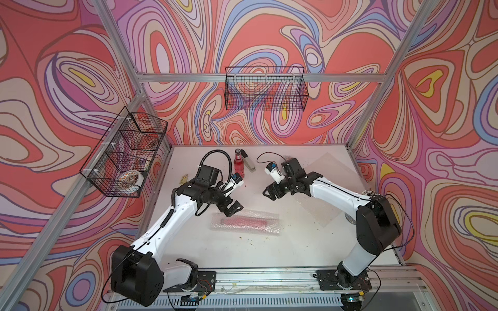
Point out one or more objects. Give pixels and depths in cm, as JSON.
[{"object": "patterned bowl in basket", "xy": [131, 181], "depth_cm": 73.2}]
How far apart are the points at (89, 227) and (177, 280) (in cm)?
37.0
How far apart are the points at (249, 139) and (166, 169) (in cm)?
53.8
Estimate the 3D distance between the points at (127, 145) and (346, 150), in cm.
120.9
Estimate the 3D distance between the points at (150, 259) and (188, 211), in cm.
15.6
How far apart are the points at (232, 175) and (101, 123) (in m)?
0.530
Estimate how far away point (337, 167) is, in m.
1.128
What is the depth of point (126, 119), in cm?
80.1
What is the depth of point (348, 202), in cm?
51.6
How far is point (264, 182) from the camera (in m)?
1.051
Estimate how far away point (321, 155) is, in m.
1.174
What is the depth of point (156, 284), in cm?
42.8
